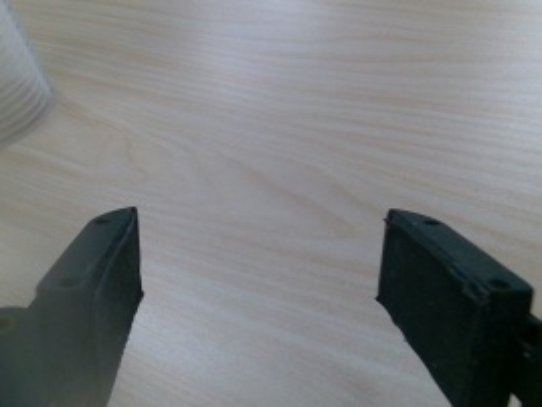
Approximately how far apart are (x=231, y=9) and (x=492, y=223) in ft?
0.688

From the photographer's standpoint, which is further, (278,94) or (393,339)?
(278,94)

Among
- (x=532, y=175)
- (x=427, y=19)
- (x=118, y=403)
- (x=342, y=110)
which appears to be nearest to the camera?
(x=118, y=403)

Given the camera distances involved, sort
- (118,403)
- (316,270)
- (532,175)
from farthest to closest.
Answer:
(532,175) > (316,270) > (118,403)

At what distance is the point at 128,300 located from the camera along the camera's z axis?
0.090 metres

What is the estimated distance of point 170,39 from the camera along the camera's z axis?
274 millimetres

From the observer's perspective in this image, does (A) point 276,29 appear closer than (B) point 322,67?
No

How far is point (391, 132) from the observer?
0.680ft

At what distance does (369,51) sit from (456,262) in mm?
191

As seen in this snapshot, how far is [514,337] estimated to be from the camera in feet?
0.246

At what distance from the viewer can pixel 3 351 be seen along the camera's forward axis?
0.188 feet

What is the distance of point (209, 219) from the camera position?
0.600ft

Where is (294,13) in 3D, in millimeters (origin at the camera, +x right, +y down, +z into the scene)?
(14, -119, 280)

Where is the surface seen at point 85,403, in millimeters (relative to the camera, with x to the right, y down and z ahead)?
(-32, 34, 71)

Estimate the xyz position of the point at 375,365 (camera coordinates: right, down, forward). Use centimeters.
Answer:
(3.2, 5.1, 14.2)

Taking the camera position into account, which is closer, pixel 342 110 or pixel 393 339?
pixel 393 339

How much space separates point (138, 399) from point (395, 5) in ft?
0.845

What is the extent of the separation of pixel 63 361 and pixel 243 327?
0.292ft

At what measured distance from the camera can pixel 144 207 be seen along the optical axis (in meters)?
0.189

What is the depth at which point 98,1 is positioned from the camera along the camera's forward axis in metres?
0.316

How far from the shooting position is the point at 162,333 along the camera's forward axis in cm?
15.2

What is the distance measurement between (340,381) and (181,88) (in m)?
0.173

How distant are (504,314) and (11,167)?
22.2 centimetres
